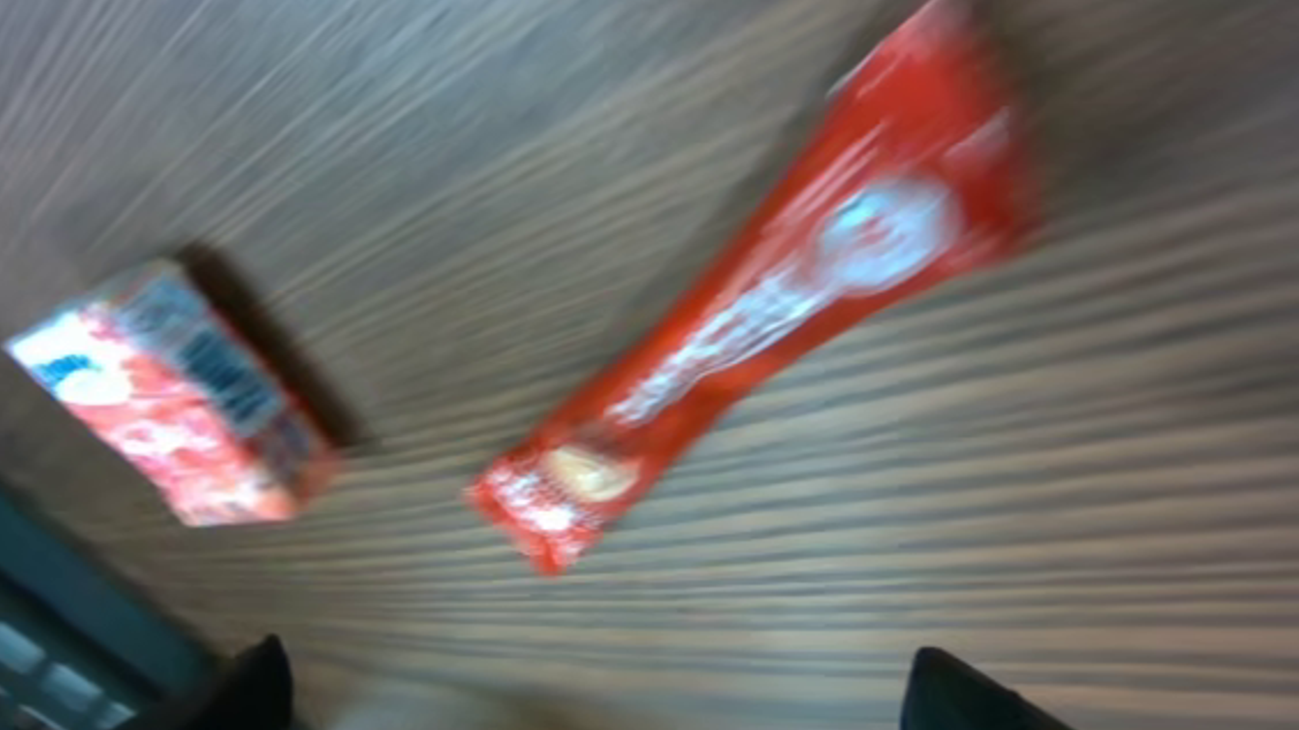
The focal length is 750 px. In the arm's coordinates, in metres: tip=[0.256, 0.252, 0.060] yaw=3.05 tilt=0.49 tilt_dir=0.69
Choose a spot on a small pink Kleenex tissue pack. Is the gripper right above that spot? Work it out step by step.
Small pink Kleenex tissue pack: pixel (178, 388)
Where the gripper would land: (713, 392)
Gap right in the picture ≈ -0.127 m
Gap up in the picture ≈ -0.031 m
Picture right, in the arm's axes = (cos(yaw), sin(yaw)) = (cos(3.05), sin(3.05)) = (-0.996, 0.091)
Picture up, in the arm's axes = (-sin(yaw), cos(yaw)) = (-0.091, -0.996)
Move = gap right * picture right + gap up * picture up = -0.127 * (-0.996, 0.091) + (-0.031) * (-0.091, -0.996) = (0.129, 0.019) m
New position = tip + move = (0.256, 0.252) + (0.129, 0.019) = (0.385, 0.271) m
Distance to move = sqrt(0.129^2 + 0.019^2) = 0.130 m
Lined up (within 0.02 m)? 0.130 >= 0.02, so no
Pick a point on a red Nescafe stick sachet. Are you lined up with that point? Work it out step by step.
Red Nescafe stick sachet: pixel (777, 282)
Where the gripper would land: (713, 392)
Gap right in the picture ≈ 0.008 m
Gap up in the picture ≈ 0.027 m
Picture right, in the arm's axes = (cos(yaw), sin(yaw)) = (cos(3.05), sin(3.05)) = (-0.996, 0.091)
Picture up, in the arm's axes = (-sin(yaw), cos(yaw)) = (-0.091, -0.996)
Move = gap right * picture right + gap up * picture up = 0.008 * (-0.996, 0.091) + 0.027 * (-0.091, -0.996) = (-0.010, -0.026) m
New position = tip + move = (0.256, 0.252) + (-0.010, -0.026) = (0.246, 0.226) m
Distance to move = sqrt((-0.010)^2 + (-0.026)^2) = 0.028 m
Lined up (within 0.02 m)? 0.028 >= 0.02, so no
